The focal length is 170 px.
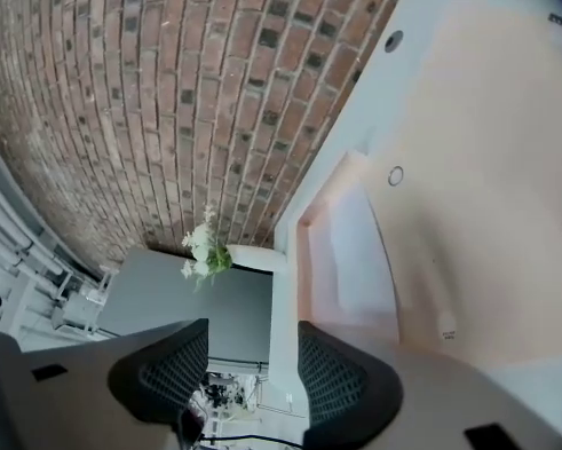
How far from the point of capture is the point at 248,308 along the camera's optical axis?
84.8 centimetres

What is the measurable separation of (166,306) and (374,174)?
0.960 m

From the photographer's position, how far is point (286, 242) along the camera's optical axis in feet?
2.028

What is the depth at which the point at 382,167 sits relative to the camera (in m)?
0.261

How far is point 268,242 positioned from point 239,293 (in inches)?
13.05

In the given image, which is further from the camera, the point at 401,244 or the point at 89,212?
the point at 89,212

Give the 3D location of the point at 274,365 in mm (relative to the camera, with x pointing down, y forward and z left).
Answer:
(420, 423, 5)

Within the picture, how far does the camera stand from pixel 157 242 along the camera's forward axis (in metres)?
0.880

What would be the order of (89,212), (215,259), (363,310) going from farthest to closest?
(89,212) → (215,259) → (363,310)

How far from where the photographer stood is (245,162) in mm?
548

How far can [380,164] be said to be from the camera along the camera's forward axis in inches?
10.54

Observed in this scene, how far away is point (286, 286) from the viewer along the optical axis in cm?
51.2

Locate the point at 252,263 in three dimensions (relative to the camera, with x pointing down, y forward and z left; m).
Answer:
(0.124, 0.533, 0.090)

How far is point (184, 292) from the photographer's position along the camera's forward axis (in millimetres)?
764

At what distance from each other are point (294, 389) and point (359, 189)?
17.73 inches

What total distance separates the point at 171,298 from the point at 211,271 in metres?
0.517

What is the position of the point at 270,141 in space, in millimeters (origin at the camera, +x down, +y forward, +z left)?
(-254, 501, 26)

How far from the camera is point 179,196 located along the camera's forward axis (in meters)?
0.636

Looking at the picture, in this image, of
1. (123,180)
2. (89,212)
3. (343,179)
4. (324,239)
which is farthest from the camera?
(89,212)

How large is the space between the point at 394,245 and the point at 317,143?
0.405 meters

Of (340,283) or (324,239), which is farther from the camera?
(324,239)

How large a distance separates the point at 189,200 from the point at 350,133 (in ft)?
2.051
